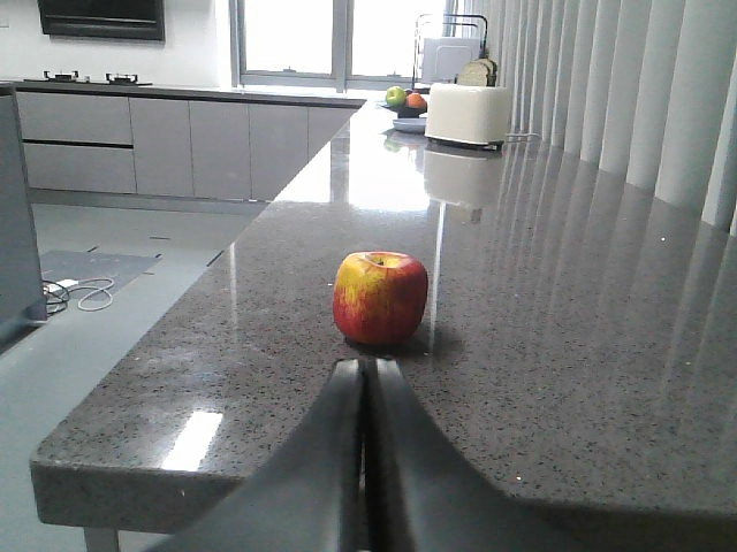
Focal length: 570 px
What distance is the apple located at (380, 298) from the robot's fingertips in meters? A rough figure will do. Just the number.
0.29

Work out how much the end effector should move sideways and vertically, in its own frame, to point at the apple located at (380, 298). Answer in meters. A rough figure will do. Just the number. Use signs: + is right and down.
[0.01, 0.11]

